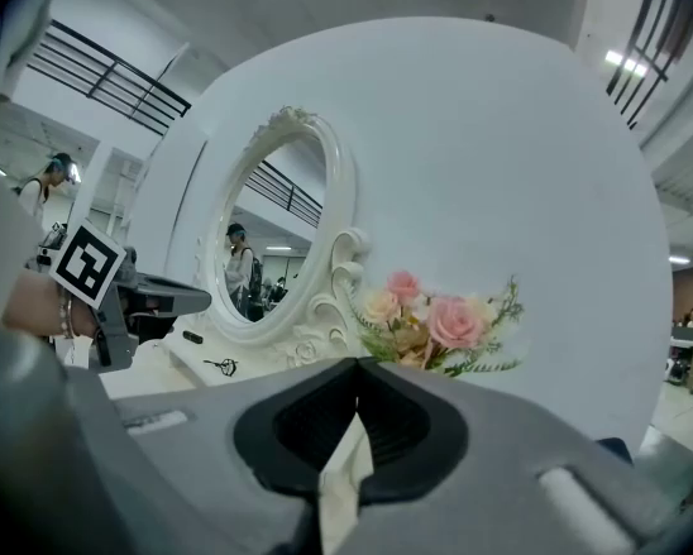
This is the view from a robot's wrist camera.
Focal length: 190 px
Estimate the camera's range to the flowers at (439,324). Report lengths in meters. 0.131 m.
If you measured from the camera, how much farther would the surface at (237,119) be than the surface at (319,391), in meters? 0.659 m.
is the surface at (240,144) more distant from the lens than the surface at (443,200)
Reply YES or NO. YES.
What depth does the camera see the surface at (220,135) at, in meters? 0.795 m.
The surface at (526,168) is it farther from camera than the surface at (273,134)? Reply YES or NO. NO.
